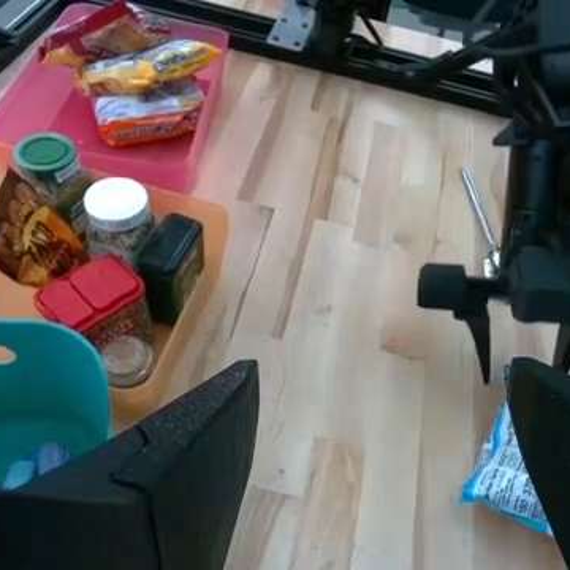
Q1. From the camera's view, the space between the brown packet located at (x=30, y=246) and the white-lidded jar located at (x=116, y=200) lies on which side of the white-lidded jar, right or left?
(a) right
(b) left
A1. (b) left

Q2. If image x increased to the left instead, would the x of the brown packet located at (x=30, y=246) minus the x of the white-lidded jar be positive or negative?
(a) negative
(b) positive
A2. (b) positive

